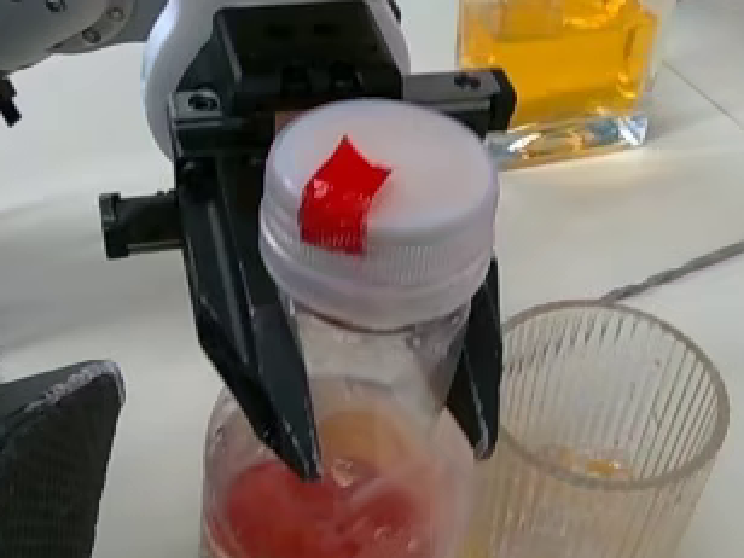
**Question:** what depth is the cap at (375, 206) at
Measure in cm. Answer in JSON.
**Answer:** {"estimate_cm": 14.0}

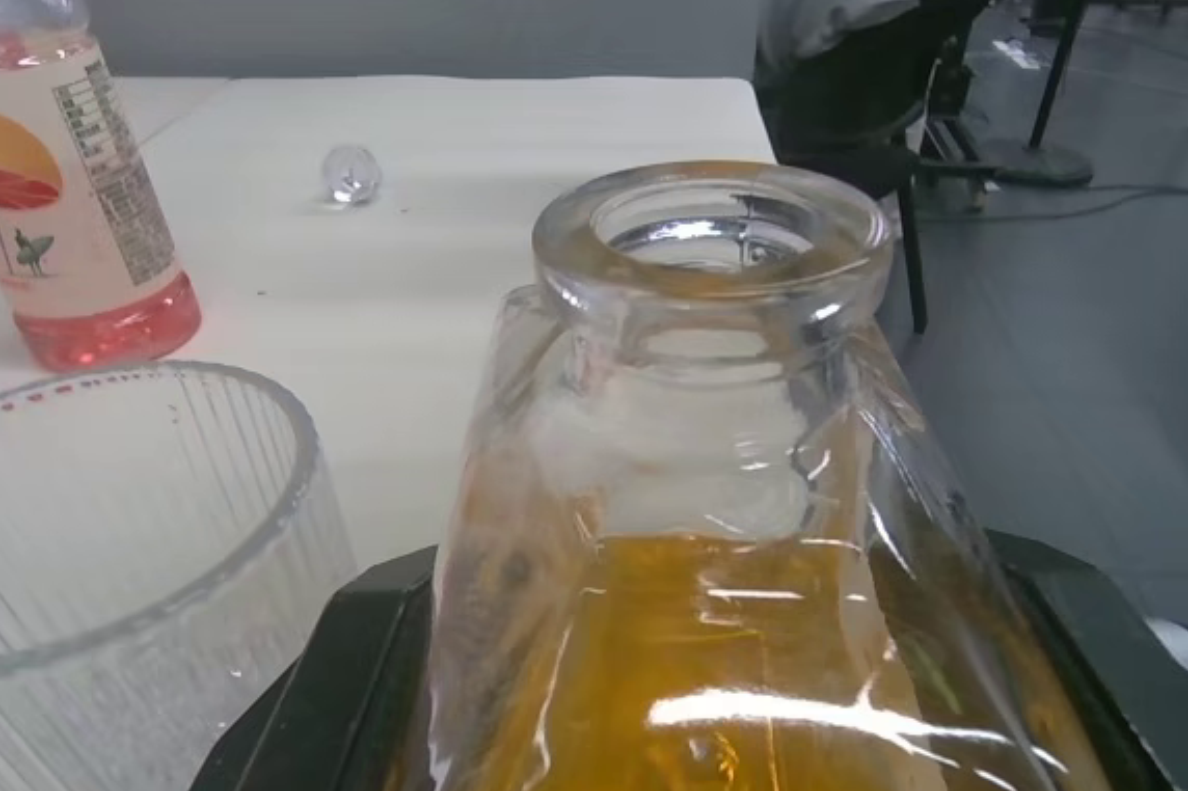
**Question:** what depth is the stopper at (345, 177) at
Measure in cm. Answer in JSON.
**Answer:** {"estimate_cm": 44.1}

